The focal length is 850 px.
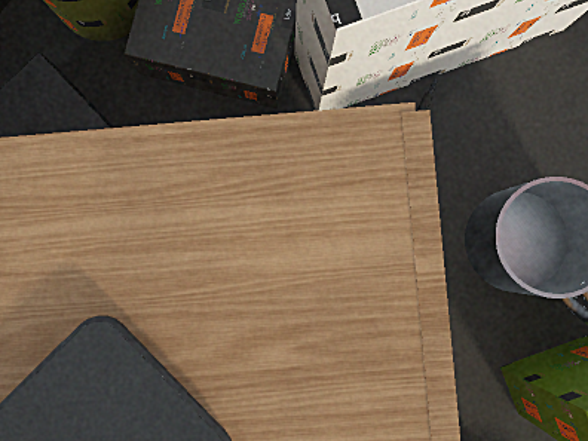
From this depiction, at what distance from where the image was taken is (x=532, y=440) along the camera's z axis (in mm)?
688

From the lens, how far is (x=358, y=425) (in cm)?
32.0

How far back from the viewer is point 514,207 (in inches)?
27.22

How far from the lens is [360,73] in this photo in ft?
1.874

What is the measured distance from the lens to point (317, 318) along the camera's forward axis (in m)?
0.322

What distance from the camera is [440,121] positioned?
698 mm

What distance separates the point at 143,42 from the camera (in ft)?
2.054
